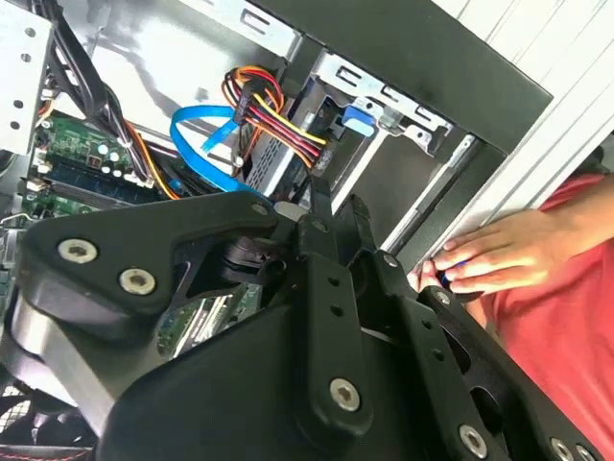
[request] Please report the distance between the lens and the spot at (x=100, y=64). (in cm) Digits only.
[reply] 29.8
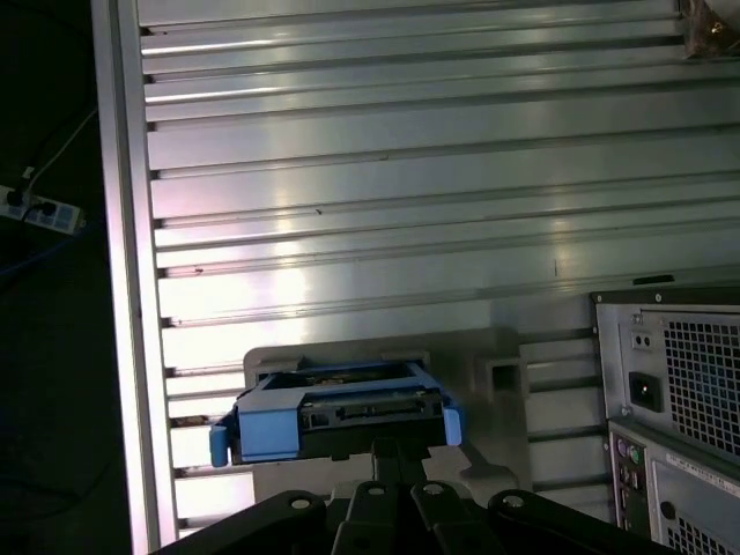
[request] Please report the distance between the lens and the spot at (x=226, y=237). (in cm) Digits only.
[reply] 36.9
